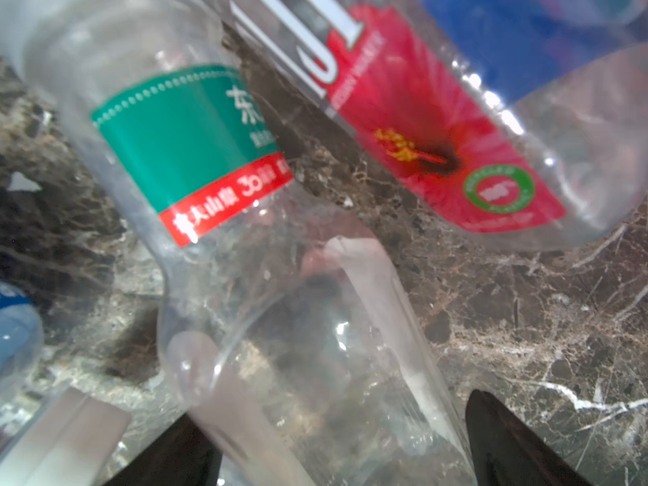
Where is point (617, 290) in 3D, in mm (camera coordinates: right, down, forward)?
(186, 28, 157)

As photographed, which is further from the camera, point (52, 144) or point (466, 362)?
point (466, 362)

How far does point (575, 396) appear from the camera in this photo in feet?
0.547

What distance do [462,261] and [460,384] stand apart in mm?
68

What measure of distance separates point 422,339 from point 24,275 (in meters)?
0.162

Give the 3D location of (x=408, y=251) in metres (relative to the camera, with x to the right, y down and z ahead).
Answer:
(0.041, 0.004, 0.127)

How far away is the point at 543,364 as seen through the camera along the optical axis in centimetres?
15.6

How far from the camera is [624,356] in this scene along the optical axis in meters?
0.169

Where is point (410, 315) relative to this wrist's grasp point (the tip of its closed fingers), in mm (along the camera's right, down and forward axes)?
(37, -19, 39)

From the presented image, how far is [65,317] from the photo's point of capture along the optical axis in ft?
0.354

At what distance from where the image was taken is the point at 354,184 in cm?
11.7

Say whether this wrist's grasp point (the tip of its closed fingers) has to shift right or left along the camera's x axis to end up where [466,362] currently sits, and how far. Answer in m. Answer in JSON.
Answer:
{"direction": "right", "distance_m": 0.073}

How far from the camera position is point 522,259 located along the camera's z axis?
0.458 feet

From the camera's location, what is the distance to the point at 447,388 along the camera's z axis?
0.146 m

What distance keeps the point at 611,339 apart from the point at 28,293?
304mm

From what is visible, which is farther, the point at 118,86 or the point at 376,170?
the point at 376,170

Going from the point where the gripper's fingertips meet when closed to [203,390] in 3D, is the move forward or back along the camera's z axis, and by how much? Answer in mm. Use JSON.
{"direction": "back", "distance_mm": 26}

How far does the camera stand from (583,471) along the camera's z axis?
182mm

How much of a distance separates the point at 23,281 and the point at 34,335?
26 millimetres

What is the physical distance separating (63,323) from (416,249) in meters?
0.144

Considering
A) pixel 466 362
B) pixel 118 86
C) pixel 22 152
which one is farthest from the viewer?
pixel 466 362

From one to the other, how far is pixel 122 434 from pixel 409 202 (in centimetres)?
13.0

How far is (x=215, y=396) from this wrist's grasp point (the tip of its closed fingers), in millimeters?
45

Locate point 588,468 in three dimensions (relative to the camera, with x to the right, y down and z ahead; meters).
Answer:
(0.198, 0.157, 0.182)

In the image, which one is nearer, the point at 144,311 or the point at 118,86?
the point at 118,86

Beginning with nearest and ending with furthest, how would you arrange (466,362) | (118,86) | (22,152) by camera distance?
(118,86)
(22,152)
(466,362)

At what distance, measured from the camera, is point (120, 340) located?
0.369 ft
